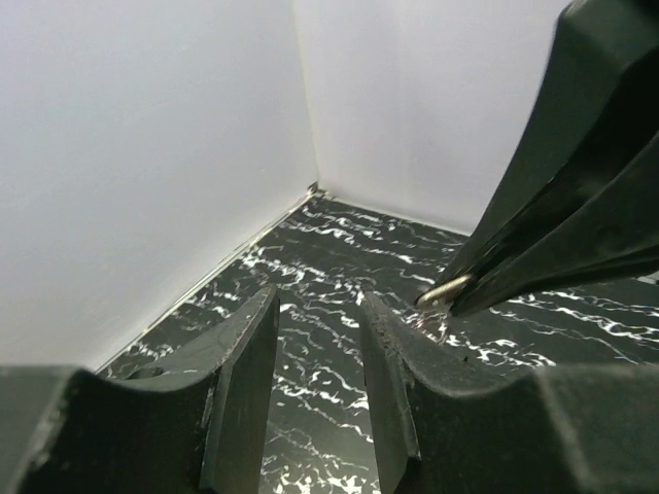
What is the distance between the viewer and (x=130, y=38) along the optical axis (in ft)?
1.89

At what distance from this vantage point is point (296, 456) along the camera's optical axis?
1.590 feet

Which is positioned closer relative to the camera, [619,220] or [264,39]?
[619,220]

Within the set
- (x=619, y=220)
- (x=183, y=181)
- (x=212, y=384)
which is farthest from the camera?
(x=183, y=181)

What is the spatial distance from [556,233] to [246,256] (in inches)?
28.62

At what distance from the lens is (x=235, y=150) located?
78.5cm

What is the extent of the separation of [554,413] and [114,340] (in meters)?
0.74

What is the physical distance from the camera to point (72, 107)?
1.794ft

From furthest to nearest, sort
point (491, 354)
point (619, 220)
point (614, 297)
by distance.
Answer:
point (614, 297) → point (491, 354) → point (619, 220)

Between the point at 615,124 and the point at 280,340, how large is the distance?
572mm

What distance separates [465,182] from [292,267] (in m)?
0.36

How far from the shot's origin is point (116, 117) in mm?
597

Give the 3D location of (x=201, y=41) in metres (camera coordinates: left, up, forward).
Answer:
(0.199, 0.344, 0.660)

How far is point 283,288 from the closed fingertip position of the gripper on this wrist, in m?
0.58

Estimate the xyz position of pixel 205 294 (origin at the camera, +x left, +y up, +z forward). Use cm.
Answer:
(21.4, -8.3, 74.1)

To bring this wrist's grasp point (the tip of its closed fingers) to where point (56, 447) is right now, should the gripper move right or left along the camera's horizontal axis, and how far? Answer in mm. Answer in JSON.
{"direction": "left", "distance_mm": 20}

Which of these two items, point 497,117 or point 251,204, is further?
point 251,204

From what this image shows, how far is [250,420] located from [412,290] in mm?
600

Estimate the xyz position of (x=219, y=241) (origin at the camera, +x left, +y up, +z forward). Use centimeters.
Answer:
(20.7, 1.7, 81.8)

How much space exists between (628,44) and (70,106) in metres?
0.64

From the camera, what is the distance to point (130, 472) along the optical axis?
45mm

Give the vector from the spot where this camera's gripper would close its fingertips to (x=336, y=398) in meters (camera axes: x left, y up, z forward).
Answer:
(-0.021, -0.180, 0.388)

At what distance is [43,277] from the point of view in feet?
1.86

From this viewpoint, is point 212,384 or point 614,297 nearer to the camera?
point 212,384

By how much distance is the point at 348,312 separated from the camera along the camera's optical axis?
65.5 centimetres

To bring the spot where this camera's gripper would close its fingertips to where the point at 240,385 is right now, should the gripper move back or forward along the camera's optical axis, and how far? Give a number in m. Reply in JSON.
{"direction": "back", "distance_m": 0.065}

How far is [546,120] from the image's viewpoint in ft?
0.37
